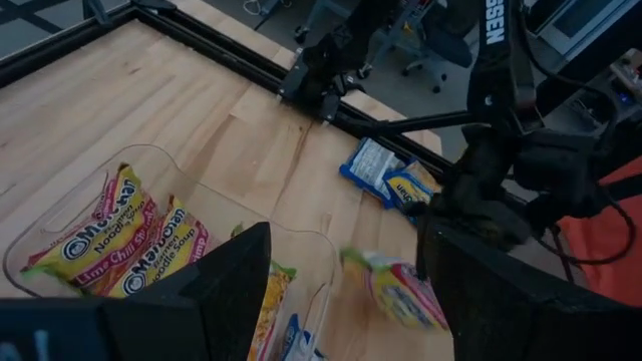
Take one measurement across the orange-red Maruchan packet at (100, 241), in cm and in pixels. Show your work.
Real size ≈ 5.3 cm
Edge pixels: (81, 222), (123, 264)
Size in pixels = sqrt((123 - 81)^2 + (264 - 222)^2) = 59 px
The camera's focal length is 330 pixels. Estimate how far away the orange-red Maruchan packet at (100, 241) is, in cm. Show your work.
Distance = focal length * real size / size in pixels = 330 * 5.3 / 59 = 29.6 cm
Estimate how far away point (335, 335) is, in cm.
42.6
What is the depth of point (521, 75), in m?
0.372
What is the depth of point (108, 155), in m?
0.433
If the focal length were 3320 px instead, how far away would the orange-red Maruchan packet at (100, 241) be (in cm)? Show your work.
Distance = focal length * real size / size in pixels = 3320 * 5.3 / 59 = 298.2 cm
